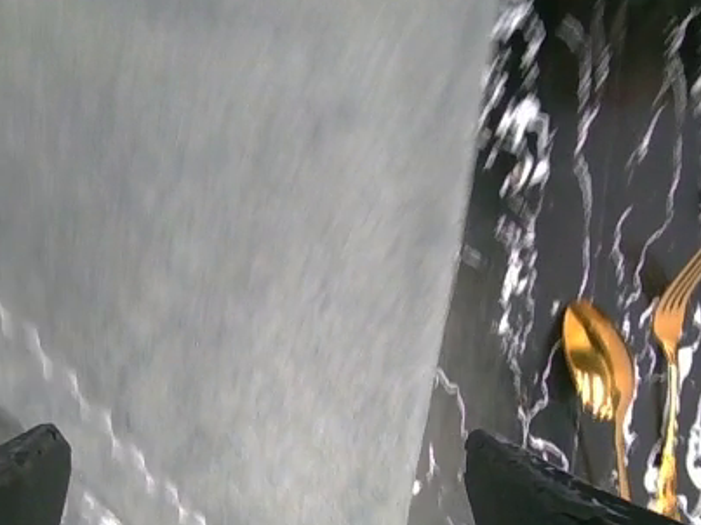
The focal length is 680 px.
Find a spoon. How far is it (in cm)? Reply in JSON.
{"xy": [595, 350], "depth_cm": 37.9}
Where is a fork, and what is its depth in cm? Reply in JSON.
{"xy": [668, 315], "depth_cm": 41.1}
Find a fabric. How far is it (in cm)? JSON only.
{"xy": [155, 167], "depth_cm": 26.7}
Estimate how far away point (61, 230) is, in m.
0.256
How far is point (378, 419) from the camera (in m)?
0.334
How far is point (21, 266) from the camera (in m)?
0.252
